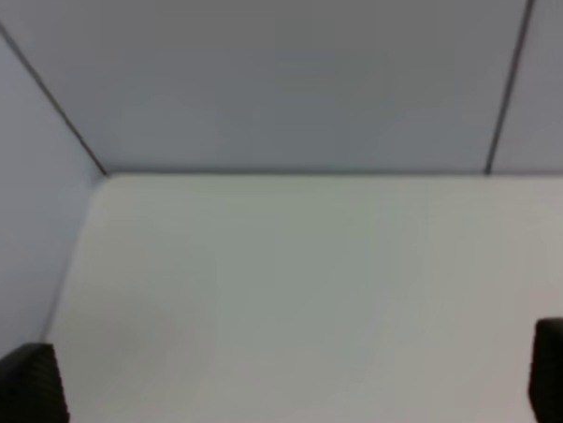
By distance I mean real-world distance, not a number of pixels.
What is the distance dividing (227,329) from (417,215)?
0.213 m

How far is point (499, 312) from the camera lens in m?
0.489

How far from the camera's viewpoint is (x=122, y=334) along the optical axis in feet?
1.661

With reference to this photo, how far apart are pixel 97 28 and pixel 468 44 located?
288 mm

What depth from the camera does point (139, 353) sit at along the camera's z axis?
1.622ft

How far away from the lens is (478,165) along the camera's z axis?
0.554 m

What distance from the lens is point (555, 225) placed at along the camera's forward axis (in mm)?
538

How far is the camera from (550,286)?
0.501 metres

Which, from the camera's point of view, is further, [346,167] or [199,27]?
[346,167]

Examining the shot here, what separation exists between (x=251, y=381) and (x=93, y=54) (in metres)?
0.301

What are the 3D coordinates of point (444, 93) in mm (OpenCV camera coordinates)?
(137, -99, 480)

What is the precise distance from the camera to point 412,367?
1.530ft

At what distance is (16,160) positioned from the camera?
492 mm

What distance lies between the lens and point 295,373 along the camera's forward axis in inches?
18.54

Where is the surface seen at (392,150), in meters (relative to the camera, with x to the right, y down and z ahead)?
(0.106, -0.059, 0.545)

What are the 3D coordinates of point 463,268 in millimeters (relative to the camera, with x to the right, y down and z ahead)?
(165, 51, 517)

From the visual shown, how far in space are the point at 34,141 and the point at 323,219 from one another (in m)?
0.277

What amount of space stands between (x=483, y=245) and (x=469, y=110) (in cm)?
12.6

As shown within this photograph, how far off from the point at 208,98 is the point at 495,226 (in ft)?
0.961
